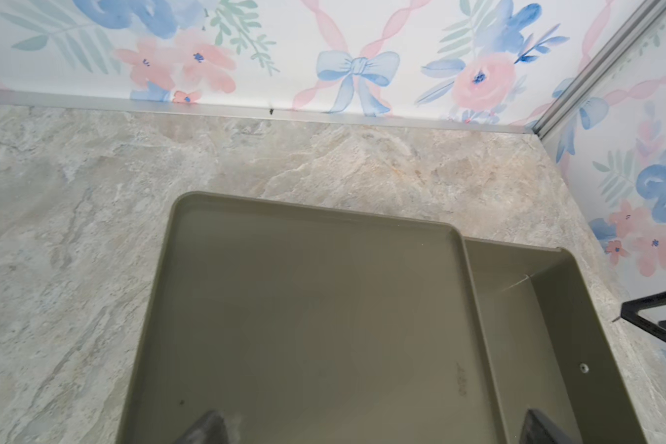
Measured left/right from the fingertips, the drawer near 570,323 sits eighteen centimetres to the right.
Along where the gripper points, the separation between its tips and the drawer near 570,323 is eighteen centimetres.
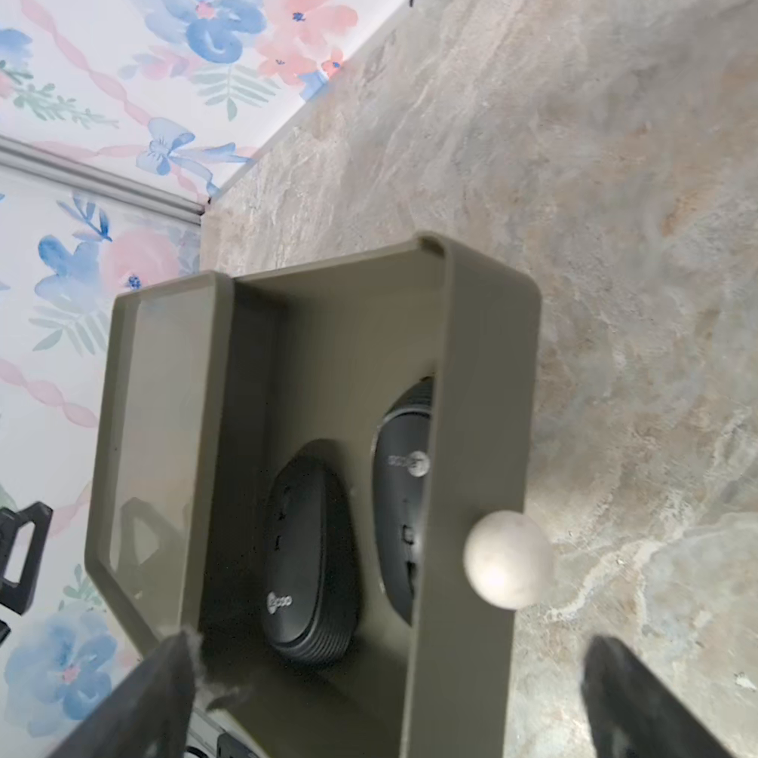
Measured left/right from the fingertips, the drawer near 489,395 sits three centimetres to the right.
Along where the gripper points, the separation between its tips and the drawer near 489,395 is nine centimetres.
